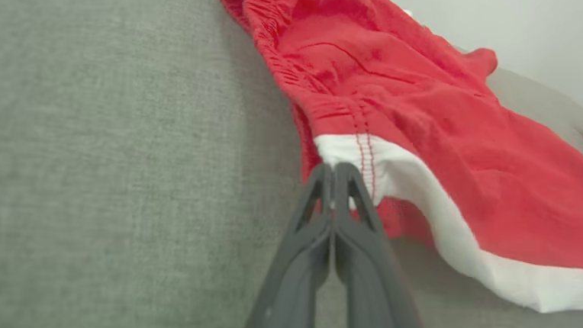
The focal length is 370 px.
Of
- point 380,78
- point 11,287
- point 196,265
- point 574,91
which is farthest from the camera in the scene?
point 574,91

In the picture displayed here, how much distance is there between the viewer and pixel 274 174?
0.162 metres

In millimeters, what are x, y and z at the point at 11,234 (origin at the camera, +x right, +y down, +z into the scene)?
(-78, 20, 109)

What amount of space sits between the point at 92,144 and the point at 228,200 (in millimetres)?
51

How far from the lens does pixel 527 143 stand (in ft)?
0.800

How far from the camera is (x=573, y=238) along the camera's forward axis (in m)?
0.203

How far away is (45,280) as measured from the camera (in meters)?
0.106

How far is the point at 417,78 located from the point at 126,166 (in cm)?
16.9

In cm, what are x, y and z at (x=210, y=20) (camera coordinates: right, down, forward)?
(-4.6, -8.3, 21.8)

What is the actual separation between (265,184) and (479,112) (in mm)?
154

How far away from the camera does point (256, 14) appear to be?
19.4 centimetres

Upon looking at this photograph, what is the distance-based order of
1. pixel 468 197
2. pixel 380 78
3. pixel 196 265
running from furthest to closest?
pixel 380 78 → pixel 468 197 → pixel 196 265

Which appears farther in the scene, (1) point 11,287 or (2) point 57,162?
(2) point 57,162

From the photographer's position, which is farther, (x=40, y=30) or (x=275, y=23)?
(x=275, y=23)

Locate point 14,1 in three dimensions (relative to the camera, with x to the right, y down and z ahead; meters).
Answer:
(-0.117, -0.068, 0.163)

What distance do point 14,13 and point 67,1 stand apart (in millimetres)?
24

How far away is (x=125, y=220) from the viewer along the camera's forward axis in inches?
4.89

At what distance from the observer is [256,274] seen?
0.433ft

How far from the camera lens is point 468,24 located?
23.87 inches

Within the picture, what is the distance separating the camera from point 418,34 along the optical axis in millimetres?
264

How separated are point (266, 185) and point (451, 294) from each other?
10.0cm

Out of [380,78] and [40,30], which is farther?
[380,78]

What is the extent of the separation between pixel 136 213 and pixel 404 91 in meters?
0.153
